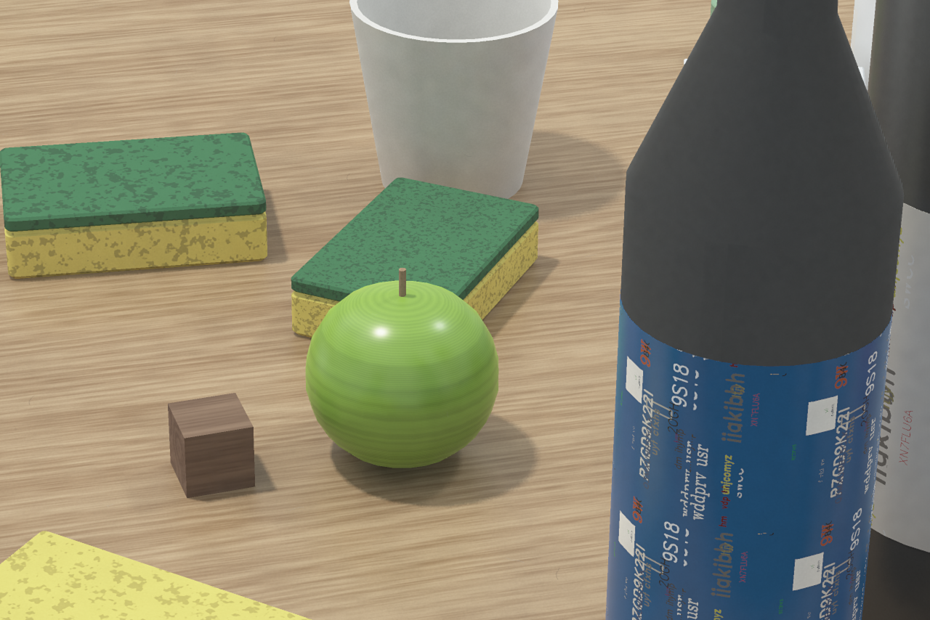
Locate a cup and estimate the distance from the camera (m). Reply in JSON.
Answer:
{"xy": [454, 87], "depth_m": 1.098}

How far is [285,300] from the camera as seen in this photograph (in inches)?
41.90

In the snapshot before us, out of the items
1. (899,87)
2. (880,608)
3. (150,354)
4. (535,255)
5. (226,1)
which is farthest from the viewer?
(226,1)

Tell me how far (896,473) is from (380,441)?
187 millimetres

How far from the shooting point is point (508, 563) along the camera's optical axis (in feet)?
2.97

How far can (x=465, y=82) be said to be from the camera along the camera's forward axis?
3.599 feet

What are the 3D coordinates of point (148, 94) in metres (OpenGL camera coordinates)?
(-0.145, 0.099, -1.236)

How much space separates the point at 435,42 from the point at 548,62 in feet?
0.64

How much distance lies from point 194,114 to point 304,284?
0.22 m

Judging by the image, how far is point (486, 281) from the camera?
1.04m

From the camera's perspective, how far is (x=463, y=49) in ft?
3.57

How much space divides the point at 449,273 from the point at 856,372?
0.32 m

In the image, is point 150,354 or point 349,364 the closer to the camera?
point 349,364

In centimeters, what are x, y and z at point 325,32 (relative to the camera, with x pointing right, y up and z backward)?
(-6.8, 13.4, -130.2)

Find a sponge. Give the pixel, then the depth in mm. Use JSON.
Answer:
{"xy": [132, 205], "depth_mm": 1075}

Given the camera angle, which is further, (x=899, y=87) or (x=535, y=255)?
(x=535, y=255)

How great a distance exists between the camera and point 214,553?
908mm

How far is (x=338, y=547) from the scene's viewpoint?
912 mm

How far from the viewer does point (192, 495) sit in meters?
0.94
